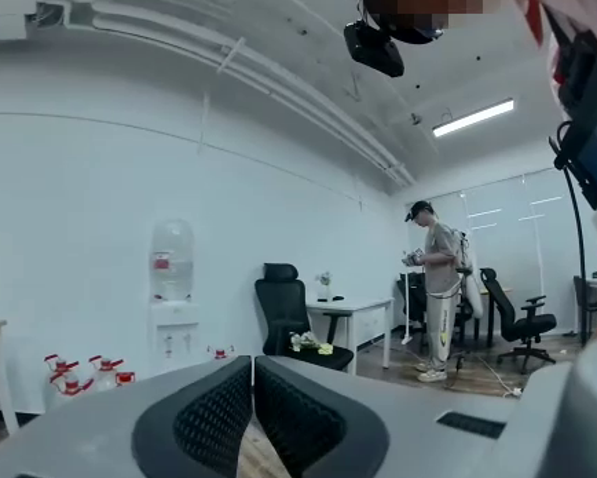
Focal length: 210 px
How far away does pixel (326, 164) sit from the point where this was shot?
I'd estimate 277 centimeters.
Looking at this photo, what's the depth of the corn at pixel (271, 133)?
I can't see the corn here.
